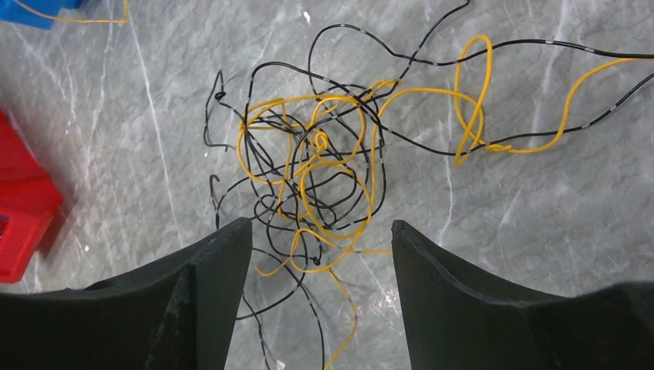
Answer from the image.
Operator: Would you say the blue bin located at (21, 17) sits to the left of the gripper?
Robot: yep
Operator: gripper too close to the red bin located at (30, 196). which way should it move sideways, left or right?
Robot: right
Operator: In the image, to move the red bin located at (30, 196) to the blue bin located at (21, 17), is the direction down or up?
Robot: up
